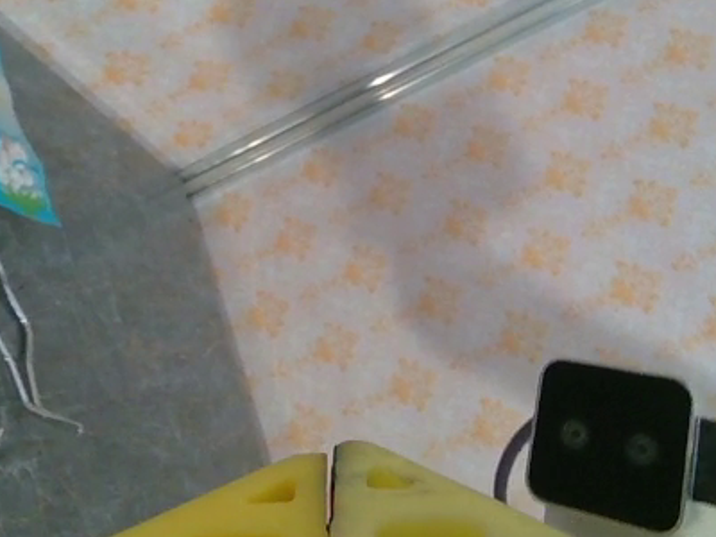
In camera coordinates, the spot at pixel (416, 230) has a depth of 80.1 centimeters.
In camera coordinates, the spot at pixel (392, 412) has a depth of 74.5 centimeters.
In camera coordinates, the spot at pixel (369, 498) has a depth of 7.7 centimeters.
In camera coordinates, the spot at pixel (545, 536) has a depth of 7.0 centimeters.
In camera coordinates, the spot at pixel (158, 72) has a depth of 71.5 centimeters.
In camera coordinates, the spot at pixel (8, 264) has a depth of 43.0 centimeters.
